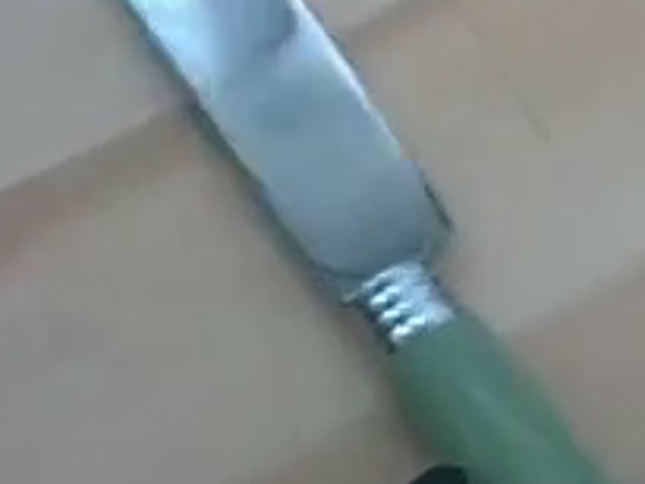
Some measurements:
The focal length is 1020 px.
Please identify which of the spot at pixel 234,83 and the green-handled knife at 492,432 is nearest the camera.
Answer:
the green-handled knife at 492,432
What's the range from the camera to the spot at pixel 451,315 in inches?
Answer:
roughly 5 inches
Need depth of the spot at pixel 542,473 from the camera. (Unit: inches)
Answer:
roughly 4 inches
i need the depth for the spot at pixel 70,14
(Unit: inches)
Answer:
roughly 6 inches
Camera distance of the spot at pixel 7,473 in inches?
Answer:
roughly 5 inches
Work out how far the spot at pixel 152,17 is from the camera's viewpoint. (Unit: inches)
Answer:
roughly 6 inches
